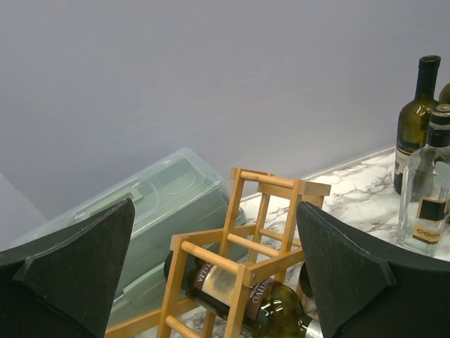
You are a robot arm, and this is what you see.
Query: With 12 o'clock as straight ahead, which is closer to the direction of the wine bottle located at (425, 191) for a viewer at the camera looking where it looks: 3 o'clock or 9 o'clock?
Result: 3 o'clock
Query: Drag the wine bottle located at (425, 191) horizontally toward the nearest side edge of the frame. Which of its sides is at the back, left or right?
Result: left
